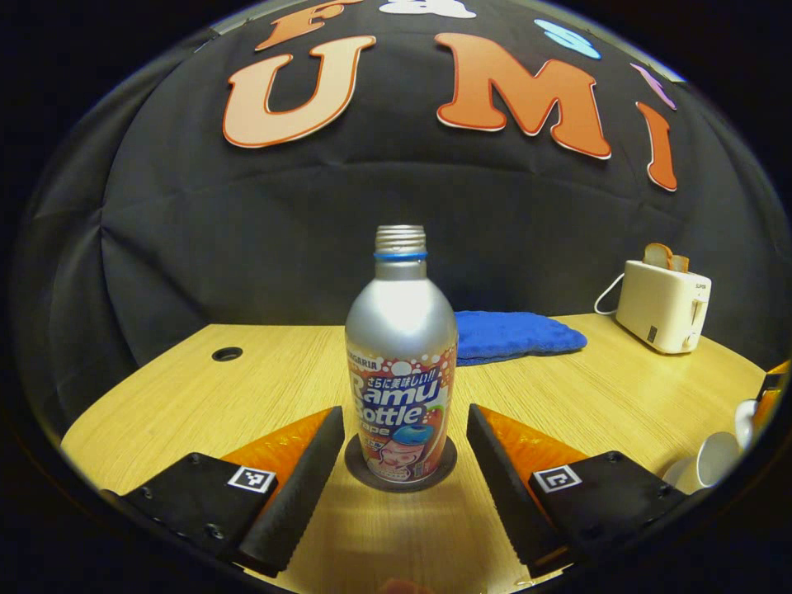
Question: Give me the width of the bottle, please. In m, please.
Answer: 0.050 m

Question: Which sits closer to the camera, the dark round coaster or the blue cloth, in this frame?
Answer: The dark round coaster

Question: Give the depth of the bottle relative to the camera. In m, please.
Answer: 0.108 m

